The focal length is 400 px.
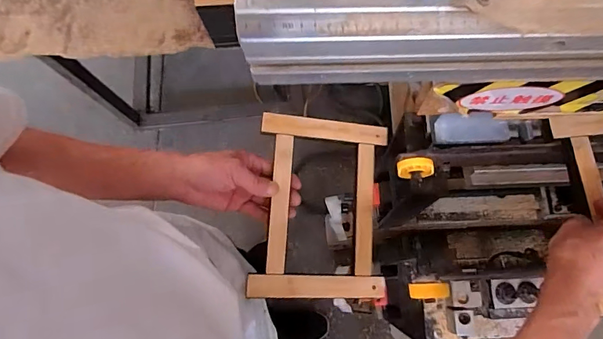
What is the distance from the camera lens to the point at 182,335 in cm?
31.7

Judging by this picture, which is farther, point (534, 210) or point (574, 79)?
point (534, 210)

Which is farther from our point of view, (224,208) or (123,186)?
(224,208)

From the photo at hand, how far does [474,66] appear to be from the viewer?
1.080 ft

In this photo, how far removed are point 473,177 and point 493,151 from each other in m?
0.146

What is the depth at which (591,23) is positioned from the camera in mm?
268

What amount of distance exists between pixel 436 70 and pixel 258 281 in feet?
1.096

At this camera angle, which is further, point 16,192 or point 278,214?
point 278,214

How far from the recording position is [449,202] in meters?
0.949

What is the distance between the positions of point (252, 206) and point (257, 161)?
2.40 inches

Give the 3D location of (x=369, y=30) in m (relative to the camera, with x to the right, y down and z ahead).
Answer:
(0.051, -0.103, 0.287)

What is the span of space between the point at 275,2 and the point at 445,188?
39.9 centimetres

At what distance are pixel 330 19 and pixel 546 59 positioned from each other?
0.190 meters

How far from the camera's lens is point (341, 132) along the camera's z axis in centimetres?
56.0

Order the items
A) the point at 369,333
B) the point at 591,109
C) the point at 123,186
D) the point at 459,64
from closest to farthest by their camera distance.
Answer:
the point at 459,64 → the point at 591,109 → the point at 123,186 → the point at 369,333

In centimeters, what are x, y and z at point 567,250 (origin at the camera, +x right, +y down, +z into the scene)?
(27.7, 8.4, 39.2)

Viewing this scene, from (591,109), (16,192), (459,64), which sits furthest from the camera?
(591,109)

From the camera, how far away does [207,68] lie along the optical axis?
5.368ft

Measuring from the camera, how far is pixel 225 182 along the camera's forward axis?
1.628 ft

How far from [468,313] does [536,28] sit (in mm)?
371

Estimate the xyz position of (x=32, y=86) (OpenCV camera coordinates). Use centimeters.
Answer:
(-103.0, -32.8, 165.0)

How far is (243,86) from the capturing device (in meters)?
1.661

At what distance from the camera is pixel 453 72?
13.30 inches
